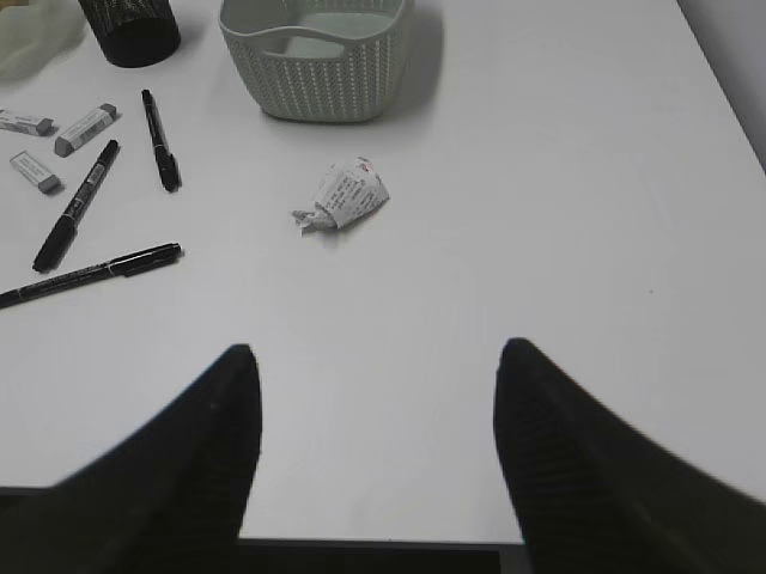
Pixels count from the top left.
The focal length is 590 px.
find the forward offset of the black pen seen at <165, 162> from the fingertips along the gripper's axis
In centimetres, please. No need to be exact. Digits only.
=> 38
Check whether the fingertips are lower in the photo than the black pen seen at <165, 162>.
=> yes
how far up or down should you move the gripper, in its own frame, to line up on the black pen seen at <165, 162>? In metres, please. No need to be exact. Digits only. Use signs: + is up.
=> -0.05
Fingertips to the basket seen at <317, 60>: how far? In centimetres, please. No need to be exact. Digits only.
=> 38
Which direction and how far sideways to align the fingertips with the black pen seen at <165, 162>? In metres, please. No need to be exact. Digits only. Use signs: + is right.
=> -0.17
